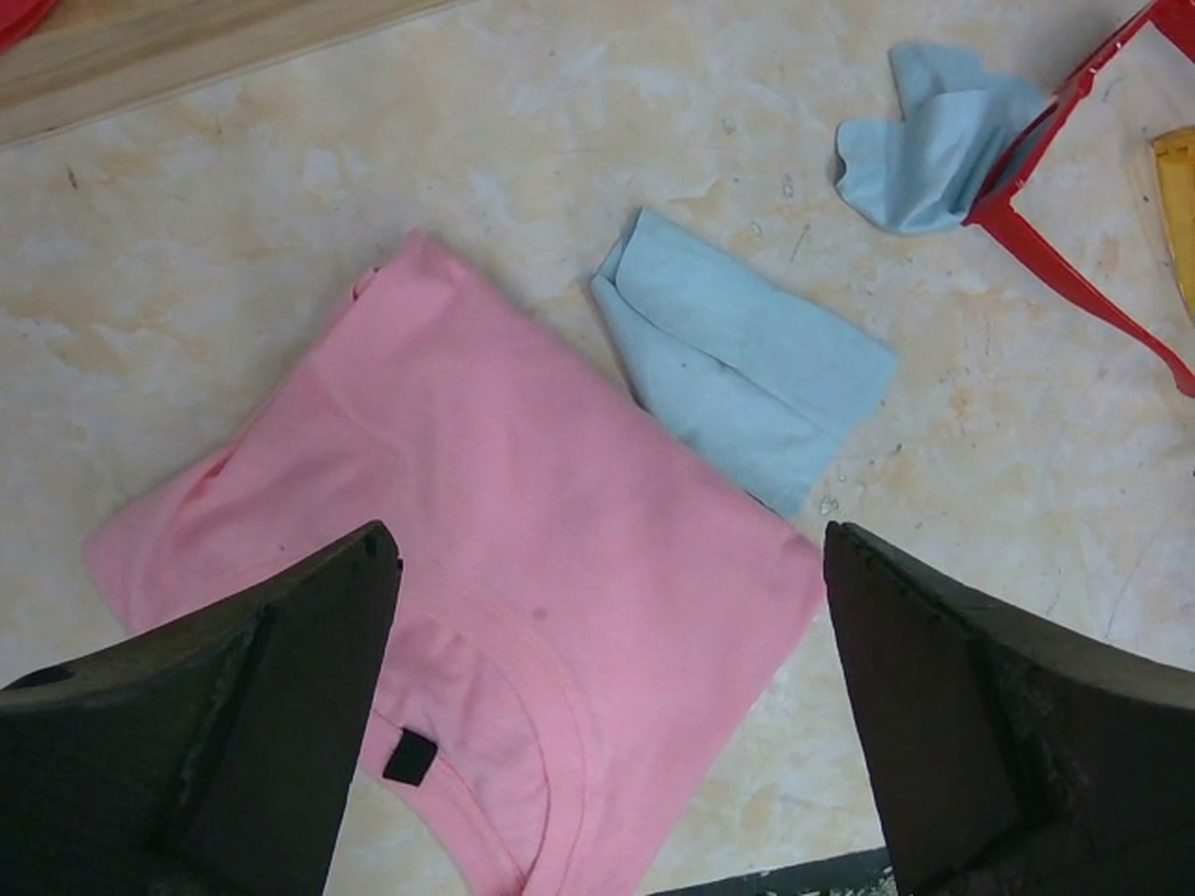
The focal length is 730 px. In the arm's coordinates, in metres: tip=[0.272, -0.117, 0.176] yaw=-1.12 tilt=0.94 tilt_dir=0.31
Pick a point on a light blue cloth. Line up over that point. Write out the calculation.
Light blue cloth: at (749, 372)
Going straight down, the gripper lands at: (550, 517)
Offset right in the picture ≈ 0.090 m
Offset up in the picture ≈ 0.062 m
Picture right, in the arm's axes = (cos(yaw), sin(yaw)) = (cos(-1.12), sin(-1.12)) = (0.436, -0.900)
Picture up, in the arm's axes = (-sin(yaw), cos(yaw)) = (0.900, 0.436)
Move = offset right × picture right + offset up × picture up = 0.090 × (0.436, -0.900) + 0.062 × (0.900, 0.436) = (0.095, -0.054) m
Goal = tip + move = (0.272, -0.117) + (0.095, -0.054) = (0.367, -0.171) m
Length of the move = √(0.095² + (-0.054)²) = 0.109 m
Lined up before the move (within 0.02 m)? 0.109 ≥ 0.02, so no
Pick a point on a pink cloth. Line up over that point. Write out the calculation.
Pink cloth: at (604, 602)
Going straight down, the gripper lands at: (550, 517)
Offset right in the picture ≈ 0.021 m
Offset up in the picture ≈ -0.035 m
Picture right, in the arm's axes = (cos(yaw), sin(yaw)) = (cos(-1.12), sin(-1.12)) = (0.436, -0.900)
Picture up, in the arm's axes = (-sin(yaw), cos(yaw)) = (0.900, 0.436)
Move = offset right × picture right + offset up × picture up = 0.021 × (0.436, -0.900) + (-0.035) × (0.900, 0.436) = (-0.022, -0.034) m
Goal = tip + move = (0.272, -0.117) + (-0.022, -0.034) = (0.250, -0.151) m
Length of the move = √((-0.022)² + (-0.034)²) = 0.040 m
Lined up before the move (within 0.02 m)? 0.040 ≥ 0.02, so no
